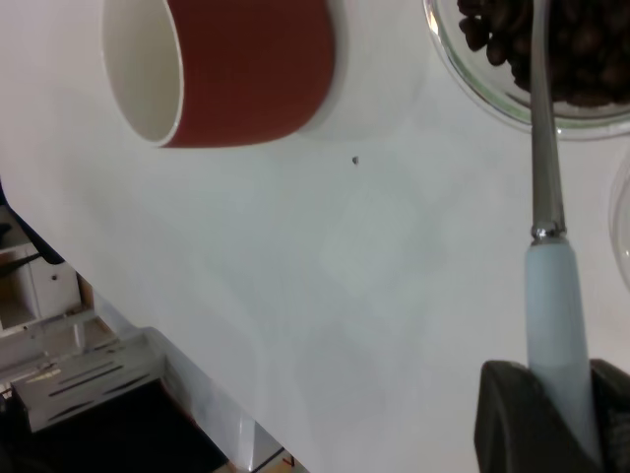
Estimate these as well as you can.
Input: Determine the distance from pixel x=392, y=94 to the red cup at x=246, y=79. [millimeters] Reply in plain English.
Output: About 69 millimeters apart.
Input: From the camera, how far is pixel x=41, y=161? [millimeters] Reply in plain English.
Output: About 698 millimeters.
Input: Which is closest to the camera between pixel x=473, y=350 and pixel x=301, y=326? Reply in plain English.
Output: The nearer one is pixel x=473, y=350.
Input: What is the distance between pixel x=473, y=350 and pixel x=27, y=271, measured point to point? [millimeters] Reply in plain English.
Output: I'd say 3306 millimeters.
